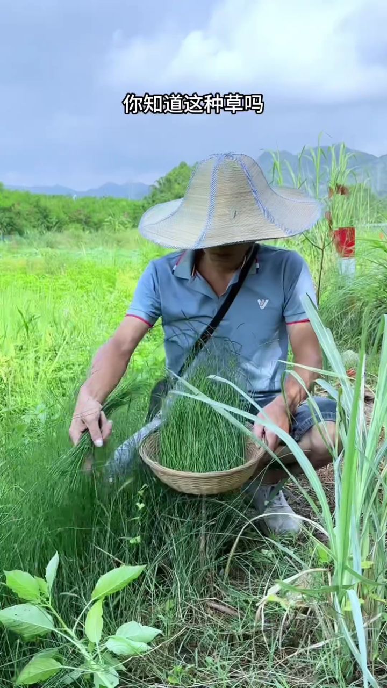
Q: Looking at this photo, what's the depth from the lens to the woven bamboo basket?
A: Around 2.15 metres.
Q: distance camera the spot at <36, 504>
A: The depth is 2.22 metres.
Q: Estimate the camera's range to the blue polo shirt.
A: Close to 2.59 metres.
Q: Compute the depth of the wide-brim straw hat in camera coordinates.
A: The wide-brim straw hat sits about 2.52 metres away.
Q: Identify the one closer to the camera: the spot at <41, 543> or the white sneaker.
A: The spot at <41, 543> is nearer.
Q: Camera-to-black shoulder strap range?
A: Roughly 2.58 metres from the viewpoint.
